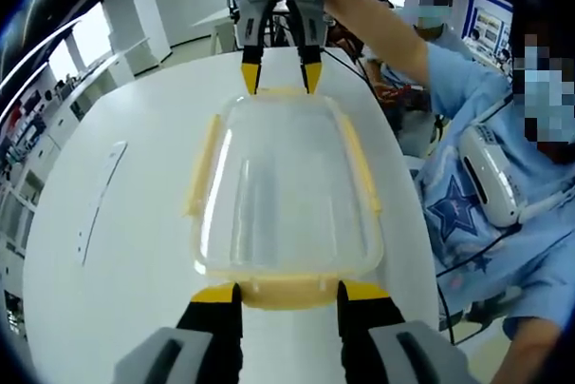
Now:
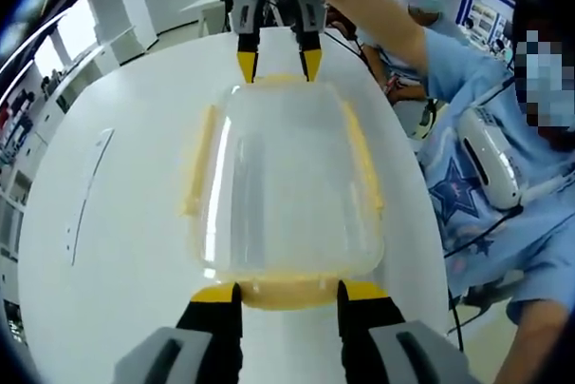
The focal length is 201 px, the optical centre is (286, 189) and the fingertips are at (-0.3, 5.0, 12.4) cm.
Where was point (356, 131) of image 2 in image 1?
[354, 144]
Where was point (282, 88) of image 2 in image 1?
[284, 101]
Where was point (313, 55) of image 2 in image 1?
[313, 68]
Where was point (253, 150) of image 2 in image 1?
[256, 159]
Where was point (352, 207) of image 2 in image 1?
[351, 213]
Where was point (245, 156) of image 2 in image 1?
[248, 164]
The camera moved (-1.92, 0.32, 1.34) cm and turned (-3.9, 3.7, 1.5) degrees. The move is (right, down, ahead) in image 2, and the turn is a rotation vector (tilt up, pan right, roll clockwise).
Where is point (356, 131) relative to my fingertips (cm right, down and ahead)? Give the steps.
In image 1: (354, 144)
Lens distortion: too large to triangulate
Depth by eye ≈ 17.2 cm
Right of the camera ≈ 6.4 cm
Down from the camera ≈ -5.3 cm
From the fingertips = (right, down, depth) − fingertips = (6.4, -5.3, 17.2) − (-0.3, 5.0, 12.4) = (6.7, -10.3, 4.8) cm
Between the fingers? no
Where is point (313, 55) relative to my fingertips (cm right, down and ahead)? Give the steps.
In image 1: (313, 68)
Lens distortion: too large to triangulate
Depth by eye ≈ 17.6 cm
Right of the camera ≈ 2.8 cm
Down from the camera ≈ -14.0 cm
From the fingertips = (right, down, depth) − fingertips = (2.8, -14.0, 17.6) − (-0.3, 5.0, 12.4) = (3.1, -19.0, 5.2) cm
Between the fingers? no
